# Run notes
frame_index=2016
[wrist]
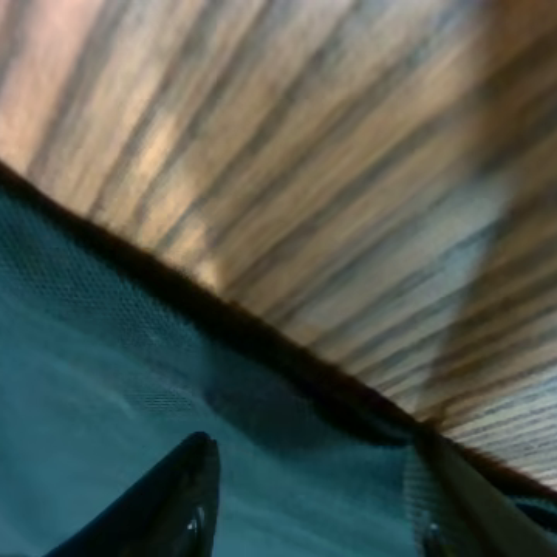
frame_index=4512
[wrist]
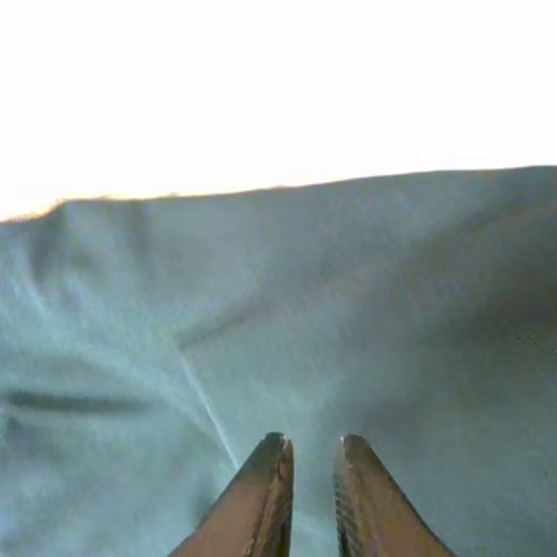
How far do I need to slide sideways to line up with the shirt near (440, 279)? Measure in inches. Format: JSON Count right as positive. {"right_in": 1.6}
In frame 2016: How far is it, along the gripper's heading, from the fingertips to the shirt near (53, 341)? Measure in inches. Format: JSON {"estimate_in": 0.6}
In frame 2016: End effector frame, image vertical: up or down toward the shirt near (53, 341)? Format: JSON {"estimate": "up"}
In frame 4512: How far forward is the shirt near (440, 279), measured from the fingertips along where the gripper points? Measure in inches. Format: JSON {"estimate_in": 3.0}
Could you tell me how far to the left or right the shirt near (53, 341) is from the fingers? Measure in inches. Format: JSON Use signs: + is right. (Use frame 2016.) {"right_in": -2.1}
